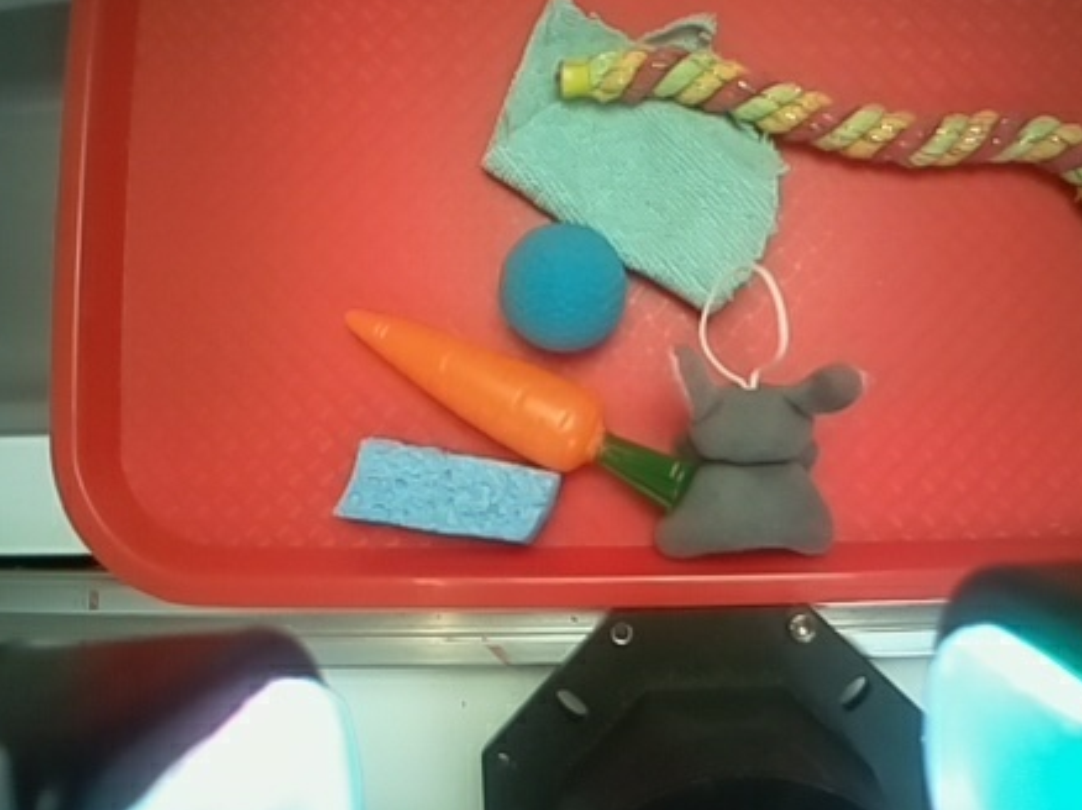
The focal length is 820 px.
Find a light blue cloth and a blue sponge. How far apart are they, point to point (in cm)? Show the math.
Light blue cloth: pixel (636, 169), depth ≈ 28.2 cm
Blue sponge: pixel (448, 492), depth ≈ 26.9 cm
Offset in the image plane ≈ 12.7 cm
Depth offset = 28.2 - 26.9 = 1.3 cm
Straight-line distance = √(offset in the image plane² + depth offset²) = √(12.7² + 1.3²) = 12.8 cm
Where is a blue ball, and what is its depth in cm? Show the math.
Position in the image: (564, 287)
Edge pixels: (550, 351), (576, 225)
Size in the image = √((576 - 550)² + (351 - 225)²) = 129 px
Real size ≈ 4.1 cm
Depth = focal length × real size / size in the image = 820 × 4.1 / 129 = 26.1 cm
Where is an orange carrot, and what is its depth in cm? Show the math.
Position in the image: (475, 388)
Edge pixels: (349, 313), (682, 495)
Size in the image = √((682 - 349)² + (495 - 313)²) = 379 px
Real size ≈ 13.0 cm
Depth = focal length × real size / size in the image = 820 × 13.0 / 379 = 28.1 cm
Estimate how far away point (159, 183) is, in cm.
28.5
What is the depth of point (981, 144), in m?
0.28
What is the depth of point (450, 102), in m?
0.29
